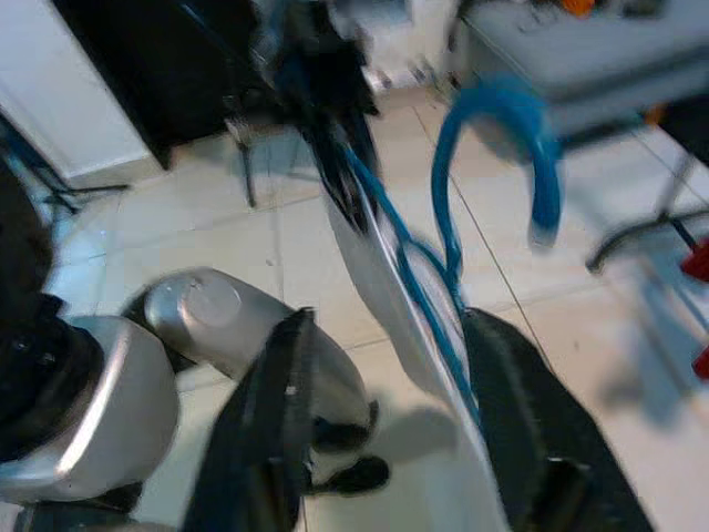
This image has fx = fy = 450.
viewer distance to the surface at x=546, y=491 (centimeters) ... 7.0
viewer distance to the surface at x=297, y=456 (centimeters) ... 8.0
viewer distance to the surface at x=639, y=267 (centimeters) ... 95.8
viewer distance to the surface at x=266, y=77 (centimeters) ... 24.3
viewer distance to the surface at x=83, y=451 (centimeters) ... 25.4
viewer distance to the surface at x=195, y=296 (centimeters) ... 37.5
